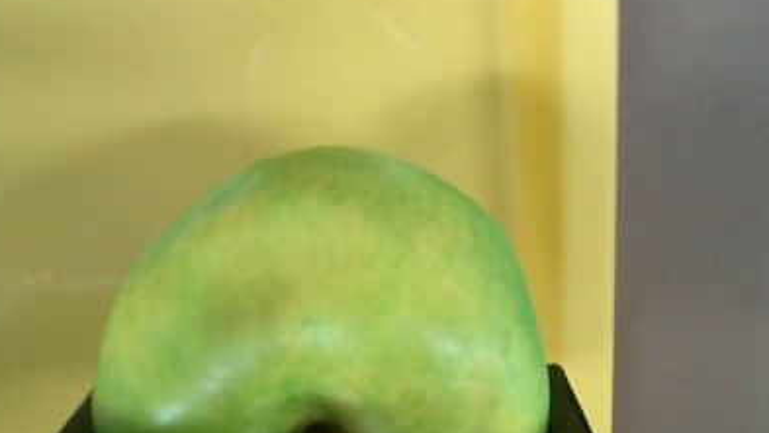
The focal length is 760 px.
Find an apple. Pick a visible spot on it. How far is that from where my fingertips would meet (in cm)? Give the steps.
Where the fingertips would meet: at (334, 390), depth ≈ 16.4 cm
Apple: at (321, 394), depth ≈ 11.5 cm
Ahead = object depth − fingertip depth = 11.5 − 16.4 = -4.9 cm
Right of the fingertips ≈ 0.1 cm
Down from the fingertips ≈ -1.7 cm
Distance = √(ahead² + right² + down²) = √((-4.9)² + 0.1² + (-1.7)²) = 5.2 cm
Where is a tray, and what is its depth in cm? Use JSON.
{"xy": [47, 4], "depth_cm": 20.2}
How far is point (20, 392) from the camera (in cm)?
24.0
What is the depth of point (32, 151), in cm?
21.4
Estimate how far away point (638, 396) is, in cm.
25.2
